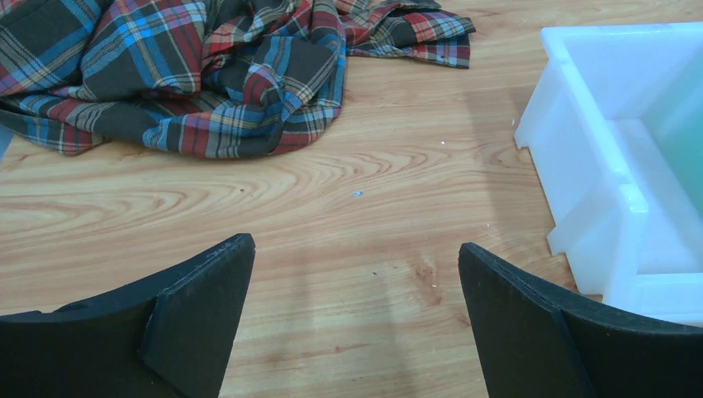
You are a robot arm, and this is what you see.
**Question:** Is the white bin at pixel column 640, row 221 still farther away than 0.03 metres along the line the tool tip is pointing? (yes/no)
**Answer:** No

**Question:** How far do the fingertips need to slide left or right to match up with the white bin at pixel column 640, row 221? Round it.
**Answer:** 13 centimetres to the right

